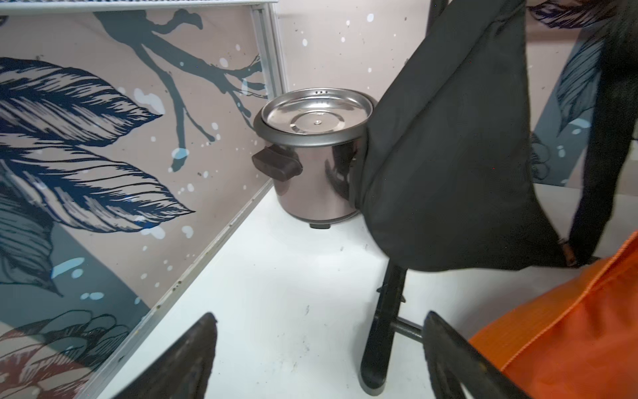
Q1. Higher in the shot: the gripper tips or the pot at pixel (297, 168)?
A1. the pot at pixel (297, 168)

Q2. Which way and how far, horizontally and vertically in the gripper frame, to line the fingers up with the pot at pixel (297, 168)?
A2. left 27 millimetres, then down 22 millimetres

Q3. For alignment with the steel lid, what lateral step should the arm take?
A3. left 14 millimetres

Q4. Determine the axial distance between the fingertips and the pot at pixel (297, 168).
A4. about 234 millimetres

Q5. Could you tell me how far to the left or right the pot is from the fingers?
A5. left 27 millimetres

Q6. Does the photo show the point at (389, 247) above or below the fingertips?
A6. above

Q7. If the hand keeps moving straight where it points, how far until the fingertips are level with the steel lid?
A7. about 338 millimetres

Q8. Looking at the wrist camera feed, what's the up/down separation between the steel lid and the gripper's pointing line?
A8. up 26 millimetres

